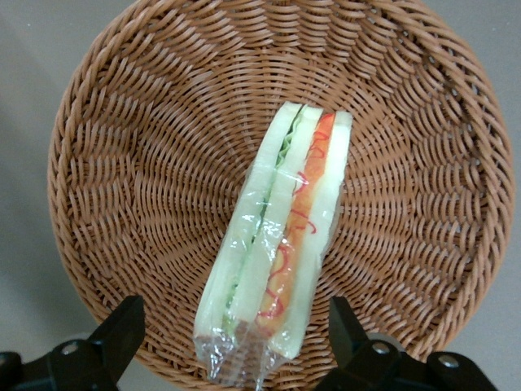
> What's the sideways correction so the jaws line up with the basket at x=123, y=163? I need it in inches. Answer in a sentence.
Measured sideways from the fingers, the position of the basket at x=123, y=163 is 3.7 inches left.
> Work out how far the gripper fingertips are from the sandwich at x=281, y=245. I need it in inches. Answer in a sentence.
The distance separating the sandwich at x=281, y=245 from the fingertips is 1.5 inches.
> Using the camera on my hand, how far up or down is the basket at x=123, y=163 from where I point? I need it in inches. Answer in a sentence.
In the gripper's frame, the basket at x=123, y=163 sits relative to its pointing line, up or down, at 2.6 inches up.
> What advance is still needed to bring the fingertips level with the basket at x=123, y=163? I need it in inches. Answer in a sentence.
The along-axis distance from the fingertips to the basket at x=123, y=163 works out to 3.6 inches.
